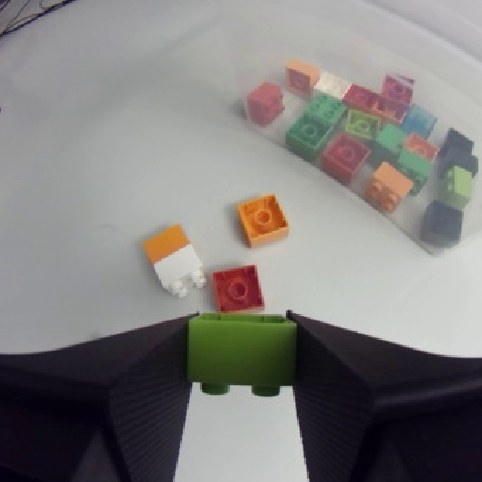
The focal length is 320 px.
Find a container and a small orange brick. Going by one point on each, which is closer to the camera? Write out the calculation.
Container: at (351, 64), depth ~ 15.4 cm
Small orange brick: at (261, 213), depth ~ 24.8 cm
Comparison: 15.4 < 24.8
Closer: container
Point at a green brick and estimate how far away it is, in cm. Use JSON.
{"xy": [307, 134], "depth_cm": 24.9}
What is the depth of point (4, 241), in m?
0.274
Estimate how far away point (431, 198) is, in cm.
19.5
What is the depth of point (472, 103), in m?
0.117
